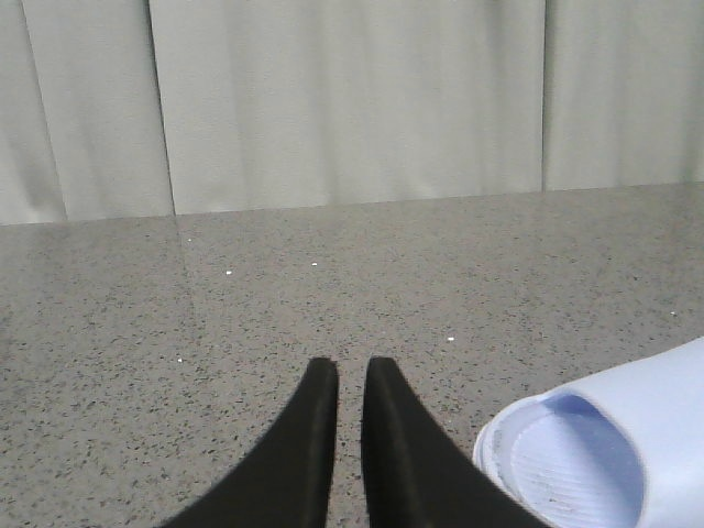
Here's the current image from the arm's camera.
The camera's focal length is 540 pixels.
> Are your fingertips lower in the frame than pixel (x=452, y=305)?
yes
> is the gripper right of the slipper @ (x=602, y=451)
no
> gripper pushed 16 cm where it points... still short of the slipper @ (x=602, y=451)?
no
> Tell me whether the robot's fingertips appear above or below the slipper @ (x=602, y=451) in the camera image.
above
